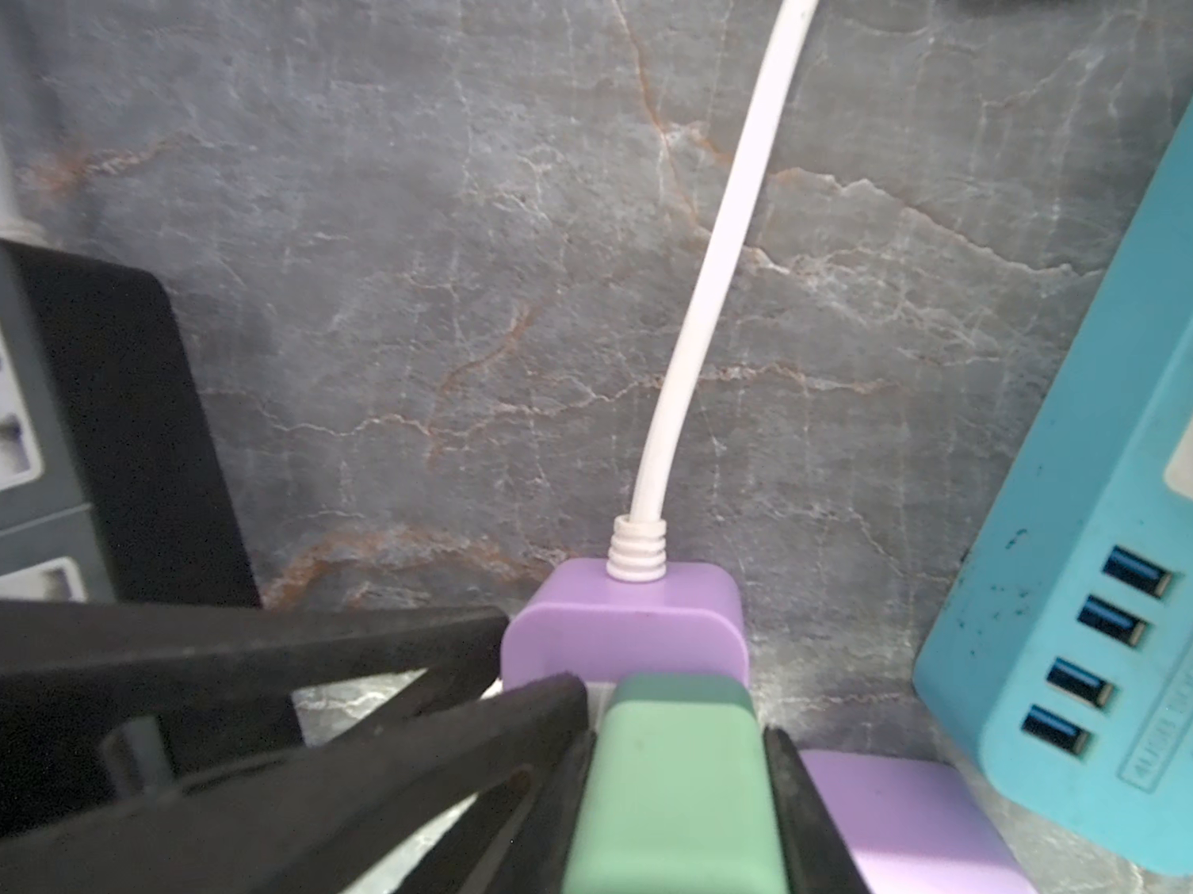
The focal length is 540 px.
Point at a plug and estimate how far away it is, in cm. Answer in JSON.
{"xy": [673, 815], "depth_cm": 6.6}
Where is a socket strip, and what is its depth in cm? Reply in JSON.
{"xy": [623, 627], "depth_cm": 10.3}
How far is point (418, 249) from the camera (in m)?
0.132
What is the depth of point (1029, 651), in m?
0.099
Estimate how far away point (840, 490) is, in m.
0.130
